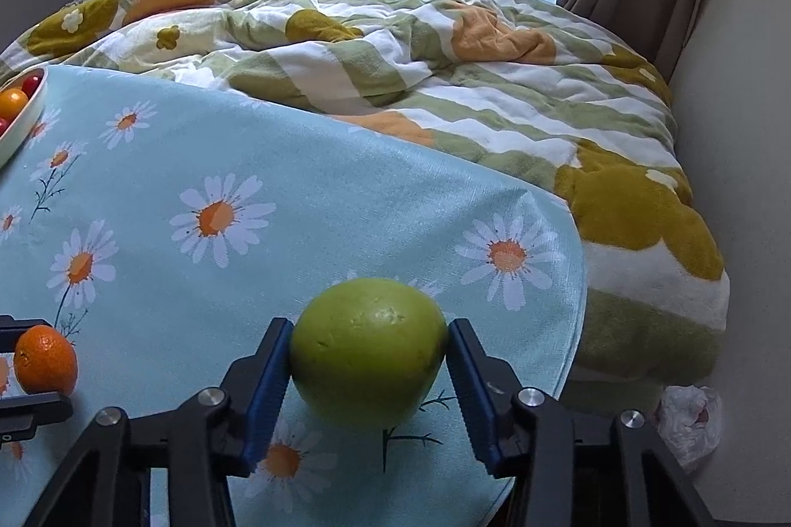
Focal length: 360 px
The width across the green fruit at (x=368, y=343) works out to 0.04 meters.
